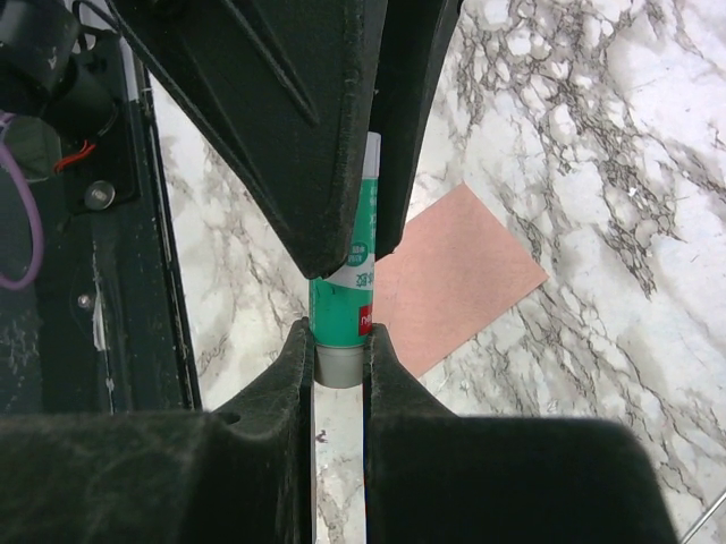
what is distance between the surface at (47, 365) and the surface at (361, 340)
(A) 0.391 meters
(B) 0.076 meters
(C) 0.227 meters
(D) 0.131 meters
(A) 0.391 meters
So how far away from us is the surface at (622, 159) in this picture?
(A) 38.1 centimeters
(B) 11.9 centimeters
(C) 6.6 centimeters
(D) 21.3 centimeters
(A) 38.1 centimeters
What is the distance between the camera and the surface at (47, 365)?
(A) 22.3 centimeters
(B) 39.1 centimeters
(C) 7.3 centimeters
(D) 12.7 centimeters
(B) 39.1 centimeters
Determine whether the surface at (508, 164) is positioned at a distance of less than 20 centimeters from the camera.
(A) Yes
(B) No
(B) No
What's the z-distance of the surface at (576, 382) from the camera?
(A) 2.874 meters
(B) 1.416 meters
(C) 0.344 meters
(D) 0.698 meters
(C) 0.344 meters
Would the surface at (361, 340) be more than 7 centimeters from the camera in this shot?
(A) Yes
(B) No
(A) Yes
